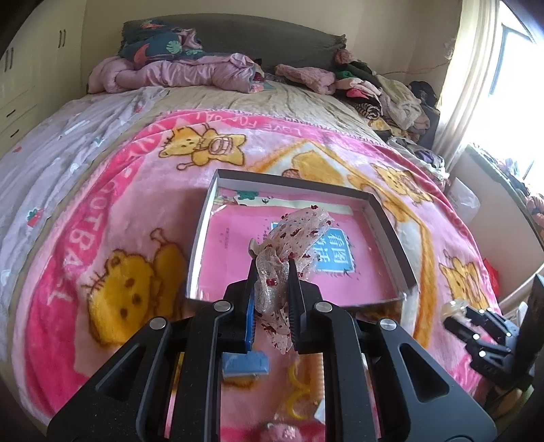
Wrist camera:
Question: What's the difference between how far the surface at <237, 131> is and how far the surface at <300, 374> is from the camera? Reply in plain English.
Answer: The difference in camera distance, the surface at <237, 131> minus the surface at <300, 374>, is 37.2 cm.

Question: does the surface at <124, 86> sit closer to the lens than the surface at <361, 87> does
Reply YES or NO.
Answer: YES

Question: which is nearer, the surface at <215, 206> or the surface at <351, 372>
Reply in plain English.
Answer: Between the surface at <215, 206> and the surface at <351, 372>, the one more in the foreground is the surface at <351, 372>.

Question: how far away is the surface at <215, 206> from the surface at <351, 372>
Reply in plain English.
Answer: As the crow flies, the surface at <351, 372> to the surface at <215, 206> is 30.6 cm.

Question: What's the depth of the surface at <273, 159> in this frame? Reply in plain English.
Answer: The distance from the camera to the surface at <273, 159> is 46.5 cm.

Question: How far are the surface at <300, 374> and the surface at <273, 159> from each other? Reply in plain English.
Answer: Straight-line distance, the surface at <300, 374> to the surface at <273, 159>: 41.6 cm.

